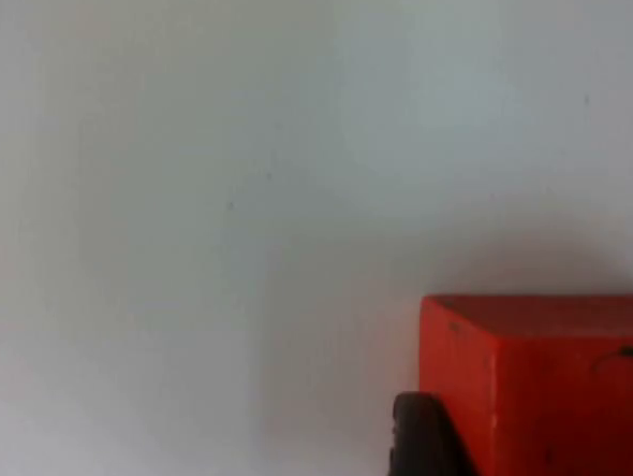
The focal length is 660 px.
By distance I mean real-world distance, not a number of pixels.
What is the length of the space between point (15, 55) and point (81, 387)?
66 mm

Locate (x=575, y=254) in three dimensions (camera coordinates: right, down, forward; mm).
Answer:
(54, 3, 137)

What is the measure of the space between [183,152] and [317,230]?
0.031 m

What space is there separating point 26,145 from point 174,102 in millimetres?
30

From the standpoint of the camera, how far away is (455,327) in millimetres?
106

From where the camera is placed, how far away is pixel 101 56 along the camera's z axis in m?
0.130

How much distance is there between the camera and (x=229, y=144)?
132 mm

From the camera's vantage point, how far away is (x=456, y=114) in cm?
13.5

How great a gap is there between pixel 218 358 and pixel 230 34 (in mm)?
64

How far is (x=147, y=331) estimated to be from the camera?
131 mm

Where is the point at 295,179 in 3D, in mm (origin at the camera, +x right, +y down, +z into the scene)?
(-4, -12, 133)

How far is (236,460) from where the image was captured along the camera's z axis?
0.133 m

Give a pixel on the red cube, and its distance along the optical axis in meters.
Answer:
(553, 397), 0.086 meters

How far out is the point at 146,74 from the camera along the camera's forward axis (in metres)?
0.131

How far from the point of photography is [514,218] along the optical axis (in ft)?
0.447
